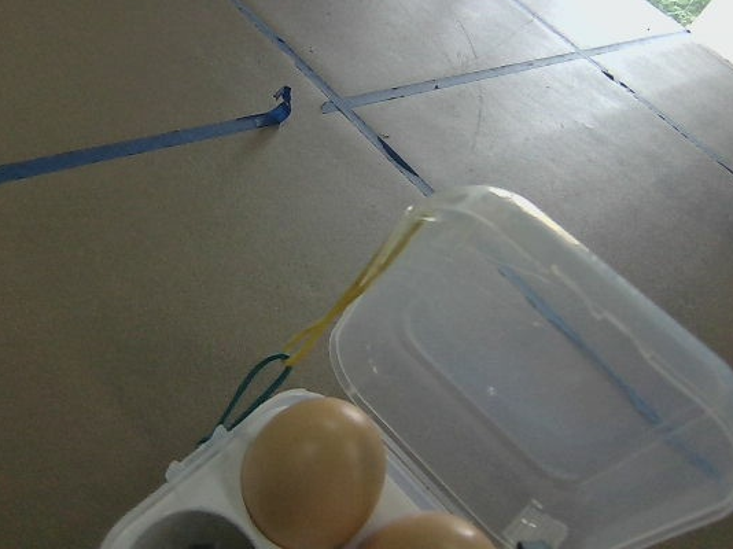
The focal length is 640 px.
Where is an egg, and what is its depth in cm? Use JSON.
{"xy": [313, 472], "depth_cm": 17.7}
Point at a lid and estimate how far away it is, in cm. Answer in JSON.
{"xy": [529, 369], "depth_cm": 32.5}
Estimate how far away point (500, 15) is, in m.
0.691
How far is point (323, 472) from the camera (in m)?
0.177
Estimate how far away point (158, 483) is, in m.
0.217
